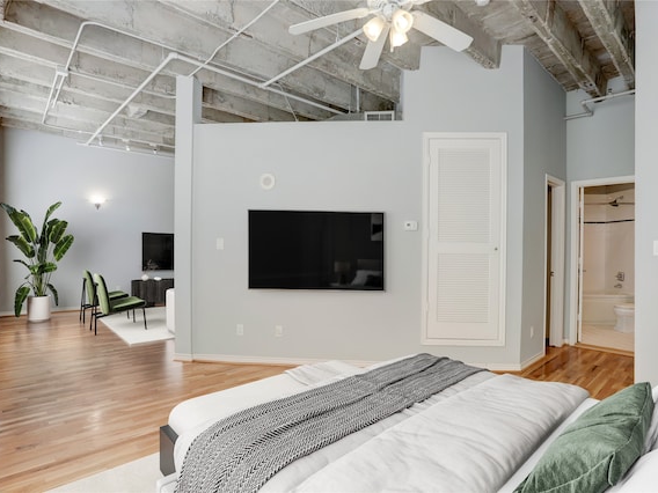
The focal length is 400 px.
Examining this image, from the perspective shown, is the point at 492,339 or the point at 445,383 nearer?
the point at 445,383

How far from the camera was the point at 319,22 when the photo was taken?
218cm

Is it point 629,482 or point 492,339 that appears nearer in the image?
point 629,482

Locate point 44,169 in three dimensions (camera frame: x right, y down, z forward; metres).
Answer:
(-4.79, -1.30, 6.80)

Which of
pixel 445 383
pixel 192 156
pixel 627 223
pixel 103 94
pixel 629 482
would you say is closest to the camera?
pixel 629 482

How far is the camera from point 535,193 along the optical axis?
420 cm

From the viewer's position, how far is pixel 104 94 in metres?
5.07

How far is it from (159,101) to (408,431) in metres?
5.50

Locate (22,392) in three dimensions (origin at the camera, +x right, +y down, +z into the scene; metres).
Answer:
(-2.49, 1.19, 3.28)

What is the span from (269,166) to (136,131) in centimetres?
387

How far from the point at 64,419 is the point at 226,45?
3.47 m

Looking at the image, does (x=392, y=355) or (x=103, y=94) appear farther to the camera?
(x=103, y=94)

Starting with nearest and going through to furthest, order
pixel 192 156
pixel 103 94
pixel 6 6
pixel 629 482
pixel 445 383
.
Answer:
pixel 629 482 < pixel 445 383 < pixel 6 6 < pixel 192 156 < pixel 103 94

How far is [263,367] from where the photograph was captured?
404 cm

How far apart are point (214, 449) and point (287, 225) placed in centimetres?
291

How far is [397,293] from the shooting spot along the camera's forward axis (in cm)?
404

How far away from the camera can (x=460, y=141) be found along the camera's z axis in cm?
393

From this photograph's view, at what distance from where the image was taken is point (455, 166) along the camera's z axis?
12.9ft

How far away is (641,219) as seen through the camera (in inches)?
112

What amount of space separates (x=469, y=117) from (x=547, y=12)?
1.04m

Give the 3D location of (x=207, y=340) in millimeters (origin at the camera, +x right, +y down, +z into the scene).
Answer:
(-1271, 993, 4215)

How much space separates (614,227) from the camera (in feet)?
21.9

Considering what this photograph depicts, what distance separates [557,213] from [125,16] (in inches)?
198
